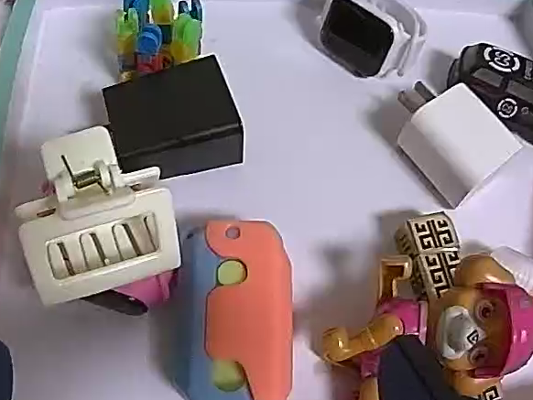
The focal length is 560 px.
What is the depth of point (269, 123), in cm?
25.3
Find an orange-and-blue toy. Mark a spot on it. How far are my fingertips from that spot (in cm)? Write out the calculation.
Where the fingertips would meet: at (195, 348), depth ≈ 12.9 cm
Orange-and-blue toy: at (240, 311), depth ≈ 19.2 cm
Ahead = object depth - fingertip depth = 19.2 - 12.9 = 6.3 cm
Right of the fingertips ≈ 1.6 cm
Down from the fingertips ≈ 0.4 cm
Straight-line distance = √(ahead² + right² + down²) = √(6.3² + 1.6² + 0.4²) = 6.5 cm
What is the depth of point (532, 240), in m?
0.224
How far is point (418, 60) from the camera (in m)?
0.273
